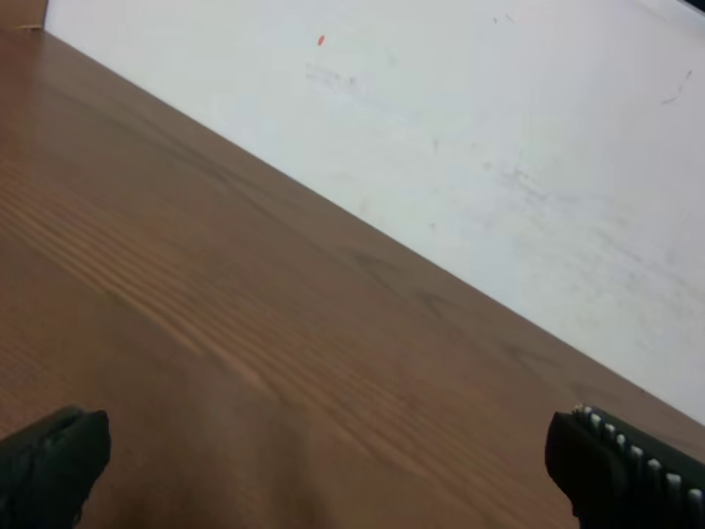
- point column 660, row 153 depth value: 52.5 centimeters
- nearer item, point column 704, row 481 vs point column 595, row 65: point column 704, row 481
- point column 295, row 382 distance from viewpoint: 34.2 centimeters
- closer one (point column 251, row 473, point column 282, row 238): point column 251, row 473
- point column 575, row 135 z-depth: 53.4 centimeters
